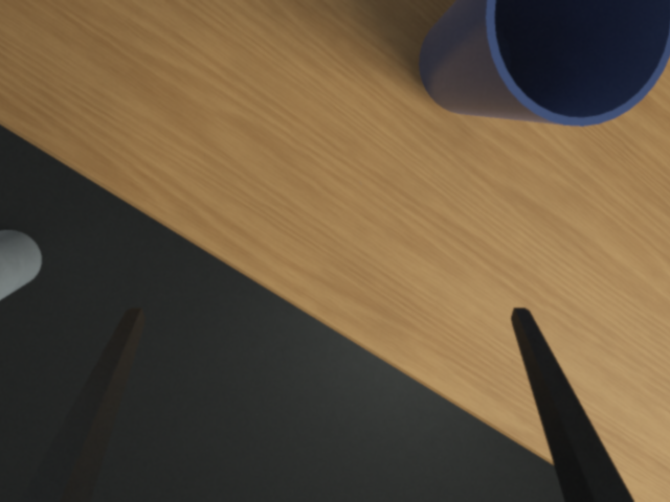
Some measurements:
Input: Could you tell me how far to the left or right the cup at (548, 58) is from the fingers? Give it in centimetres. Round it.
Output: Looks like 10 centimetres right.
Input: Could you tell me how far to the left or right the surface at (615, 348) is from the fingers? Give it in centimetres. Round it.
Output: Looks like 17 centimetres right.
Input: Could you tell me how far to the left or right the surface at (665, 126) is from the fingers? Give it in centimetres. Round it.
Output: Looks like 19 centimetres right.
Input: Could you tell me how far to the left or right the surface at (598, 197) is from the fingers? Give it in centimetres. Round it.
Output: Looks like 15 centimetres right.
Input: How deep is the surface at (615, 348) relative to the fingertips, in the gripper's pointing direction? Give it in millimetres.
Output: Close to 108 millimetres.
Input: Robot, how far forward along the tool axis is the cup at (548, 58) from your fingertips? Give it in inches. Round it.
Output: About 6 inches.
